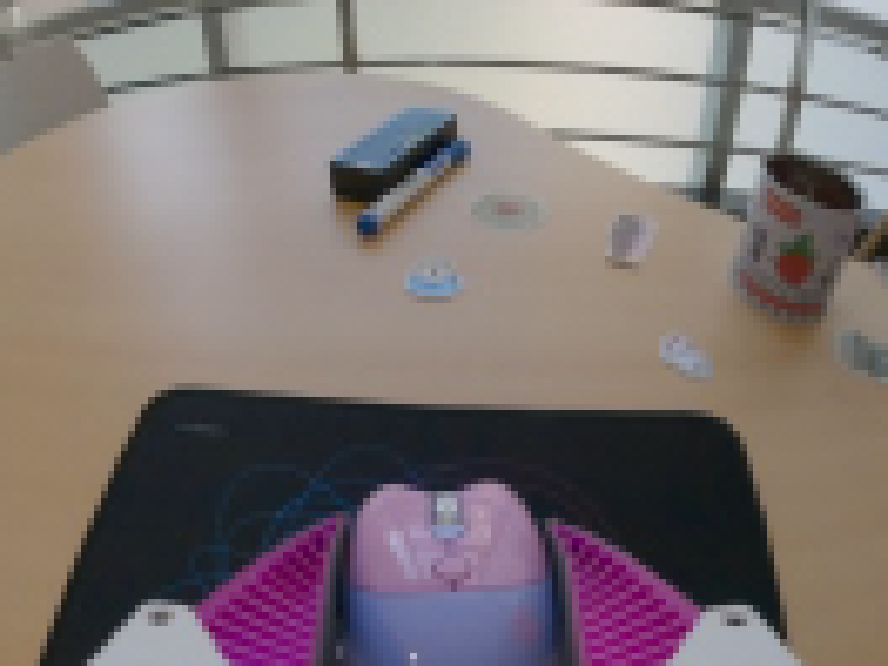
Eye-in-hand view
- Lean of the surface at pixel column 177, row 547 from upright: 90 deg
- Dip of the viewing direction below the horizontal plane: 43 deg
